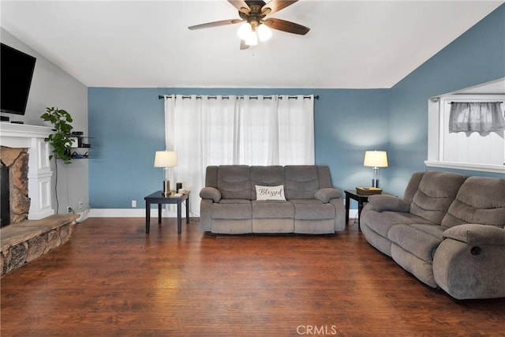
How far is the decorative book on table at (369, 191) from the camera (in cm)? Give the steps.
Edges: (356, 190), (382, 190)
Physical size ≈ 40.1 cm
Size in the image = 382 - 356 = 26 px
Focal length ≈ 270 px
Distance from the camera = focal length · physical size / size in the image = 270 · 40.1 / 26 = 416.4 cm
